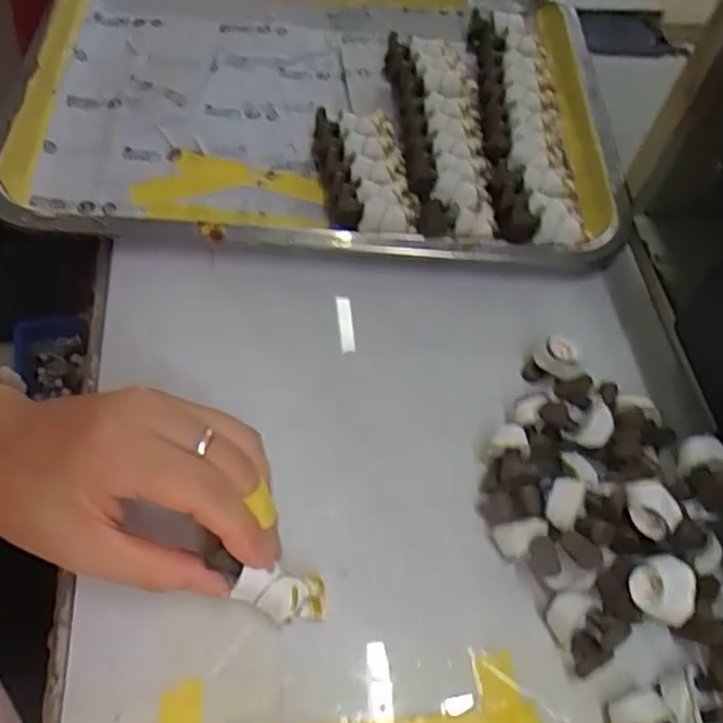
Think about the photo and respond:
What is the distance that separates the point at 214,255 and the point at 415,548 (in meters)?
0.18

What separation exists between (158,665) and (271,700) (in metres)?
0.04

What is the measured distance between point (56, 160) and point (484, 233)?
0.25 m

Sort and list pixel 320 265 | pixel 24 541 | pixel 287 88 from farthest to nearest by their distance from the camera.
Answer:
pixel 287 88 > pixel 320 265 > pixel 24 541

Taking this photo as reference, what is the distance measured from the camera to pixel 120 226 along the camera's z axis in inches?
14.11

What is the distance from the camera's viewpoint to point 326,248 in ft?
1.20

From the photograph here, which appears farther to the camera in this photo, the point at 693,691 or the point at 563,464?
the point at 563,464

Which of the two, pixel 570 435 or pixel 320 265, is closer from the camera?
pixel 570 435

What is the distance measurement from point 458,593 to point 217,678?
102 millimetres

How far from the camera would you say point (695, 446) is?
296 millimetres

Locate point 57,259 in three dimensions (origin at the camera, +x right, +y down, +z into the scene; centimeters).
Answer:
(-54.0, -18.1, 124.4)

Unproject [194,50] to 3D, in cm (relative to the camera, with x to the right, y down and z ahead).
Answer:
(-10.8, -20.2, 45.6)

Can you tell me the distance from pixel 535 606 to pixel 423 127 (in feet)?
0.86

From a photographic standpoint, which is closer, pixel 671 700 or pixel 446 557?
pixel 671 700

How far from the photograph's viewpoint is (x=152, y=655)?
271 mm

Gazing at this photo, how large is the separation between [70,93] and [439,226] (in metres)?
0.25

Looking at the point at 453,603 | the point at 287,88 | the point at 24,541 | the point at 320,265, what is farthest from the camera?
the point at 287,88

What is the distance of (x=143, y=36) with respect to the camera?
467 millimetres

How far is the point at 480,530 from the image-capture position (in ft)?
1.02

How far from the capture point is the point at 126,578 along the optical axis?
0.845 ft

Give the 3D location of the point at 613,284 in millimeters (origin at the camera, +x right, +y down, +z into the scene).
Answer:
(134, -41, 383)

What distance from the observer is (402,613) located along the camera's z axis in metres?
0.29

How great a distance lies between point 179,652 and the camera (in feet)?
0.89
